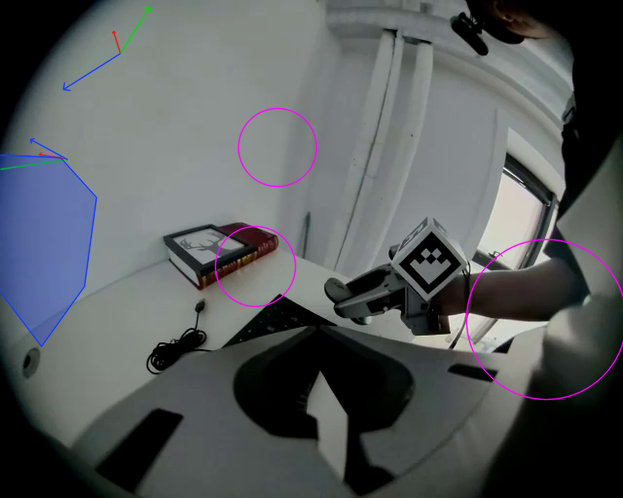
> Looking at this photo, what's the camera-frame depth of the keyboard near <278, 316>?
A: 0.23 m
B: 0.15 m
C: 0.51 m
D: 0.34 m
A: 0.23 m
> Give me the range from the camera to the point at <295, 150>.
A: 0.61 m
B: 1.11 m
A: 0.61 m
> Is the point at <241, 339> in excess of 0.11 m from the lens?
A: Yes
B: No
A: Yes
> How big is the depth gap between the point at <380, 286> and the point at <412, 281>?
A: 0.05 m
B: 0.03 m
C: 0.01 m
A: 0.05 m
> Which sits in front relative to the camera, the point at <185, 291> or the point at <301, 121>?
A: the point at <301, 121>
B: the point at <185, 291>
B: the point at <185, 291>
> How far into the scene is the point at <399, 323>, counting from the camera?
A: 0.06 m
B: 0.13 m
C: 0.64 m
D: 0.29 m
D: 0.29 m
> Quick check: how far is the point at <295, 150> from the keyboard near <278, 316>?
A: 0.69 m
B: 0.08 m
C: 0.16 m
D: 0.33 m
A: 0.69 m
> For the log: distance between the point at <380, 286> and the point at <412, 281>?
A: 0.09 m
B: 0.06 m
B: 0.06 m
